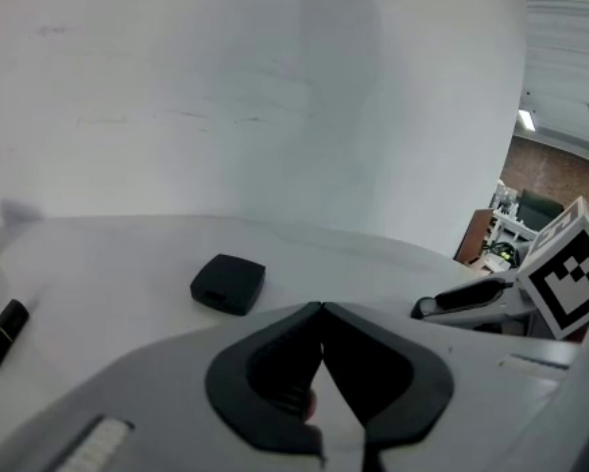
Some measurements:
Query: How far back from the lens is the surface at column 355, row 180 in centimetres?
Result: 45.8
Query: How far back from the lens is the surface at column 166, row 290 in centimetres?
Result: 21.3
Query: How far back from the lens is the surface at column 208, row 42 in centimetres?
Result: 22.4
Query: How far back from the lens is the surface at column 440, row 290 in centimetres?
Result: 26.7
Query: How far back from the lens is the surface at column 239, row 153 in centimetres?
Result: 33.8
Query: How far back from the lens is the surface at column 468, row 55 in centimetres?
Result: 37.1
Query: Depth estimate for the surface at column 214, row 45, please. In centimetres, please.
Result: 23.0
